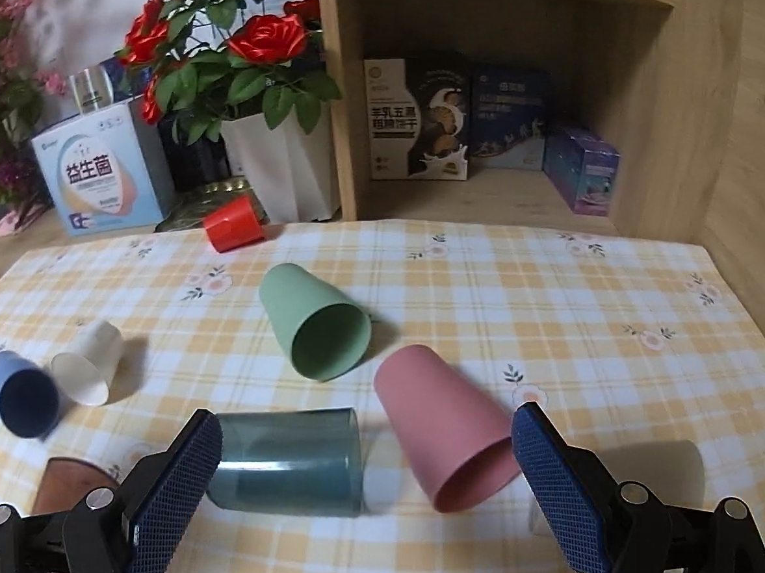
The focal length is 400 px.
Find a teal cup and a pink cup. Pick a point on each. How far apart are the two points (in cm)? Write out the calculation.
Teal cup: at (292, 463), depth ≈ 20.2 cm
Pink cup: at (448, 437), depth ≈ 20.3 cm
Offset in the image plane ≈ 8.4 cm
Depth offset = 20.3 - 20.2 = 0.1 cm
Distance = √(offset in the image plane² + depth offset²) = √(8.4² + 0.1²) = 8.4 cm
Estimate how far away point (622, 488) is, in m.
0.068
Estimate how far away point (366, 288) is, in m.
0.412
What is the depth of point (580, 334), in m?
0.341
